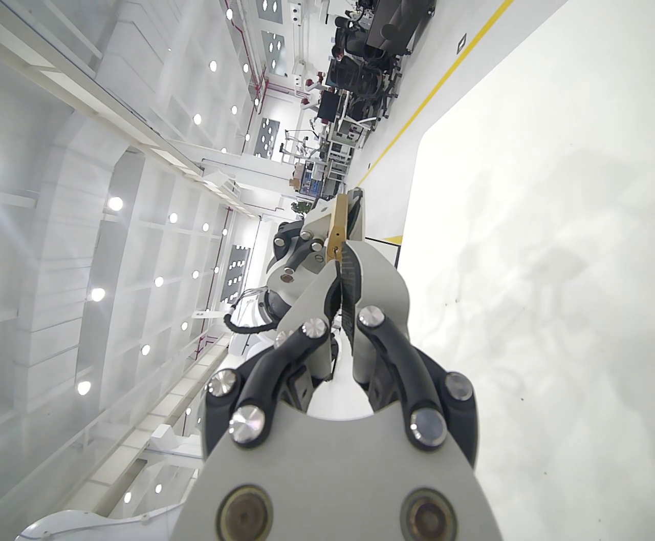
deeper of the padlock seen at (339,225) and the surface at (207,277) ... The surface at (207,277).
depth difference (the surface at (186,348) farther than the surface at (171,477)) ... 4 feet.
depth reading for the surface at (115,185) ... 10 feet.
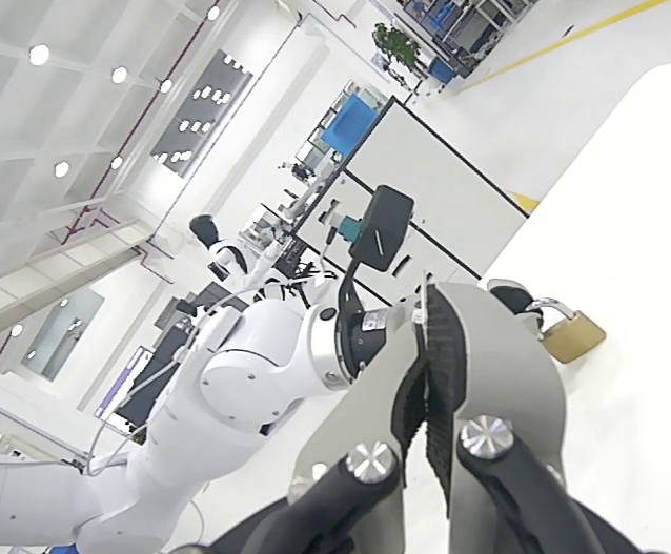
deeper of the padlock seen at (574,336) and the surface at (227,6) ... The surface at (227,6).
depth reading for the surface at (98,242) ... 20 feet.
